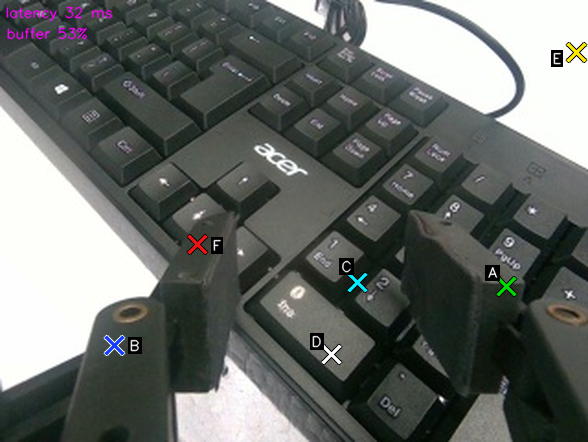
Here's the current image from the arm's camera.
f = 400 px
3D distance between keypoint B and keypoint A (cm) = 6.4
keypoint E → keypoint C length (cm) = 20.9
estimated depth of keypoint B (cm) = 5.9
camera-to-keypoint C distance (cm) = 12.0
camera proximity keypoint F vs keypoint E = keypoint F
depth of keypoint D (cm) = 10.4
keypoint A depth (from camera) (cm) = 6.9
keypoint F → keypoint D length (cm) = 4.7
